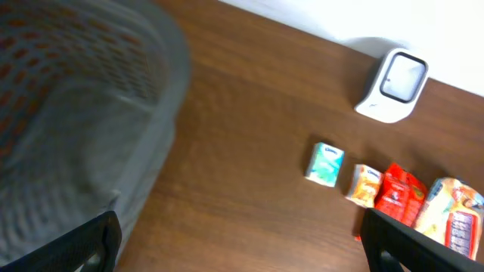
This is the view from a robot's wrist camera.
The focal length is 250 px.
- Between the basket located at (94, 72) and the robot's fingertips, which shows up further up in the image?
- In the image, the basket located at (94, 72) appears further up.
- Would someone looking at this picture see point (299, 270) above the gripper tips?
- No.
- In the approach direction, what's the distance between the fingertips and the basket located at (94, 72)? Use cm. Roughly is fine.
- Roughly 35 centimeters.
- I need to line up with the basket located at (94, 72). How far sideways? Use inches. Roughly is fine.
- It comes to 10 inches to the left.
